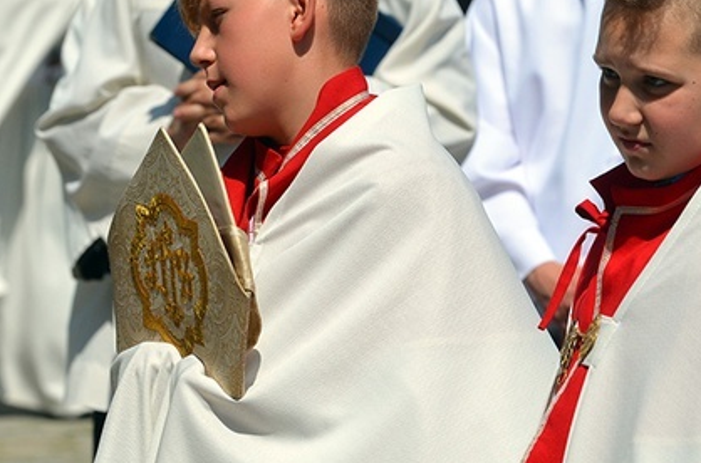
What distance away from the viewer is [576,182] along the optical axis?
8.39m

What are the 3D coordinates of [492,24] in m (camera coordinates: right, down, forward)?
(0.30, -0.44, 8.78)

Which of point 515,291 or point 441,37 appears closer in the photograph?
point 515,291

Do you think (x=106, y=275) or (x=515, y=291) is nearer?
(x=515, y=291)

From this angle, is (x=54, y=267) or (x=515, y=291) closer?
(x=515, y=291)

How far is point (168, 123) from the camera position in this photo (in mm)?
7885

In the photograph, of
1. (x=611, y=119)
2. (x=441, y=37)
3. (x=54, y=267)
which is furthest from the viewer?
(x=54, y=267)

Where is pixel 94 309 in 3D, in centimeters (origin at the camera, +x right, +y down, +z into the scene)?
(-54, 16, 867)

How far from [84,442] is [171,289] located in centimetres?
787

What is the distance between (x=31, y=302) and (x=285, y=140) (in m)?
8.93

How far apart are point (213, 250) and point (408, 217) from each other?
10.8 inches

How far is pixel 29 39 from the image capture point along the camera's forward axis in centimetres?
1458

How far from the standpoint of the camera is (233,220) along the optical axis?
551 cm

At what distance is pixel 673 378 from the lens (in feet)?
15.6

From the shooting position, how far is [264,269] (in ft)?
18.3

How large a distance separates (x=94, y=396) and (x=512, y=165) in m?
1.02

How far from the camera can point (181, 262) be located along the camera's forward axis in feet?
18.6

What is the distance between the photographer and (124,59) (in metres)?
8.31

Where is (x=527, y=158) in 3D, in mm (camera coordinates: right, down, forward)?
(368, -152, 8615)

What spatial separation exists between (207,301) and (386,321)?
0.87 feet

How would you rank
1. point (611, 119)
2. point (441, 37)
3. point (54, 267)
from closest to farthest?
point (611, 119), point (441, 37), point (54, 267)

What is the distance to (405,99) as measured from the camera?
5775 mm

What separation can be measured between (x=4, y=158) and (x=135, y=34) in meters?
6.52
